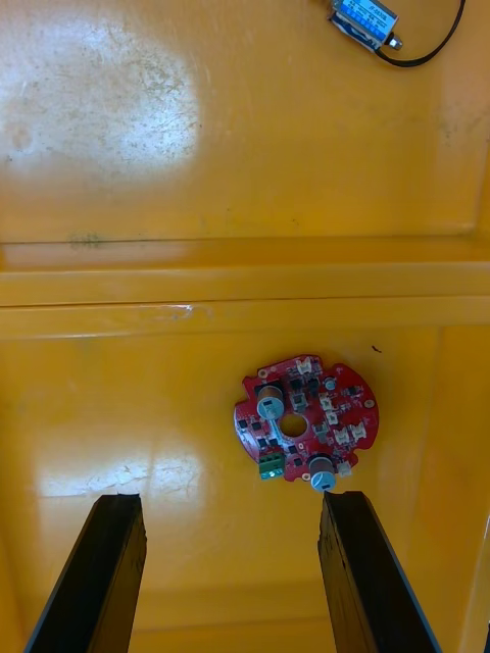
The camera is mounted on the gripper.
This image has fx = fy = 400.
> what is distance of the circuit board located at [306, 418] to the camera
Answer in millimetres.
258 millimetres
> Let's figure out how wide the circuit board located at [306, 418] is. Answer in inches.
3.7 inches
